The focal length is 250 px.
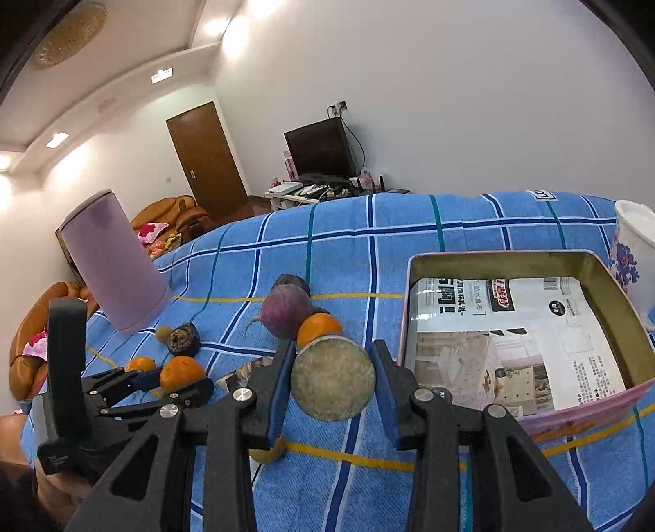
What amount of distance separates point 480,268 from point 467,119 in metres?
1.143

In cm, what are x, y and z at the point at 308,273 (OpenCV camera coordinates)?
(-2.5, -0.9, 29.9)

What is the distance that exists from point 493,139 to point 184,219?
133.00 inches

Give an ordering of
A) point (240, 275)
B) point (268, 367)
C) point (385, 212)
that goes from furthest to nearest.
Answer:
point (240, 275) > point (385, 212) > point (268, 367)

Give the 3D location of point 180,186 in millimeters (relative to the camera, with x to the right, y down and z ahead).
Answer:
(-2526, -1611, 3498)

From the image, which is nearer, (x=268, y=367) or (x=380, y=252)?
(x=268, y=367)

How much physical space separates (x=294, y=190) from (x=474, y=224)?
6.845ft

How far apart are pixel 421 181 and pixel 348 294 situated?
1.342m

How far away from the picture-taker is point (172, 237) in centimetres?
204.6

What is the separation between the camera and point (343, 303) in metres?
0.256

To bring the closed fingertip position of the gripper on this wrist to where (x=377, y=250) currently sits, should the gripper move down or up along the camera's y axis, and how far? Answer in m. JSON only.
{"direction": "up", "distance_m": 0.071}

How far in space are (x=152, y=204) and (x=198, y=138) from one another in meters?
1.372

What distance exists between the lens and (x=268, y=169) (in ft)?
9.877

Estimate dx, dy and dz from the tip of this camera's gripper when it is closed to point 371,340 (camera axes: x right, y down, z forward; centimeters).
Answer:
(3.4, 1.3, 8.0)

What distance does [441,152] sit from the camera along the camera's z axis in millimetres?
1120

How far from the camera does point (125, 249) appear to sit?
0.979 ft

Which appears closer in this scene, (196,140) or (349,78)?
(349,78)

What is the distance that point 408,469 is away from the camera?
0.115 m

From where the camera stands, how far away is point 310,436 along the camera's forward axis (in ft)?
0.491

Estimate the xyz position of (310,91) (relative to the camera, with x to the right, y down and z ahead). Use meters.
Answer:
(-0.151, -1.520, 1.577)

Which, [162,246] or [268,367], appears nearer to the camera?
[268,367]

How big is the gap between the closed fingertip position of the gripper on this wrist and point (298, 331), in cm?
9.1

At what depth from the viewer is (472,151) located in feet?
3.175

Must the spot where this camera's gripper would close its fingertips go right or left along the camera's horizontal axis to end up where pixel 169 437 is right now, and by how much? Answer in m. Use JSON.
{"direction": "left", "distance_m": 0.047}

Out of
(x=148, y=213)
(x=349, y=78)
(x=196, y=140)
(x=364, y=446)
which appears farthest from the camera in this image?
(x=196, y=140)

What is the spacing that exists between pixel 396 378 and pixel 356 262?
0.205m

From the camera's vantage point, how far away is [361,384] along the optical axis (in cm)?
9.6
